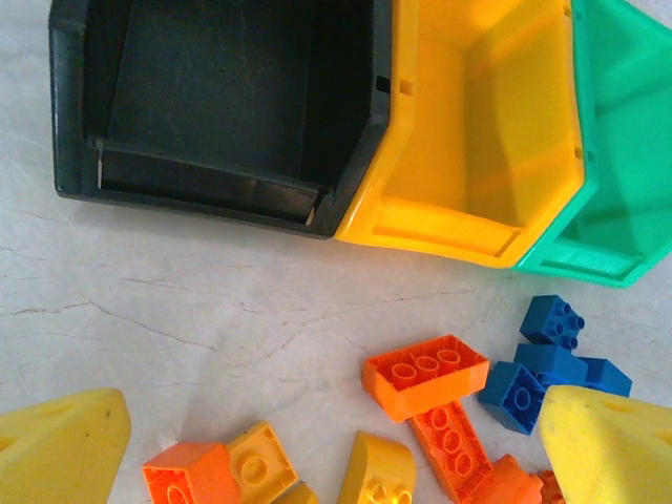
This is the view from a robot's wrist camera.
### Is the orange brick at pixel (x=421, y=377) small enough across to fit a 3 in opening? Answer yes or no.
Yes.

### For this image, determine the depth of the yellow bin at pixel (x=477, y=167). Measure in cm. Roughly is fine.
27 cm.

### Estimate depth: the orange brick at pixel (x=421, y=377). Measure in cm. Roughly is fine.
22 cm.

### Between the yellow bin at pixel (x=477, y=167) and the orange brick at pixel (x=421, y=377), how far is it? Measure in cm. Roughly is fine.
14 cm.

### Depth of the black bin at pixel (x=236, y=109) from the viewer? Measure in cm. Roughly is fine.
22 cm.

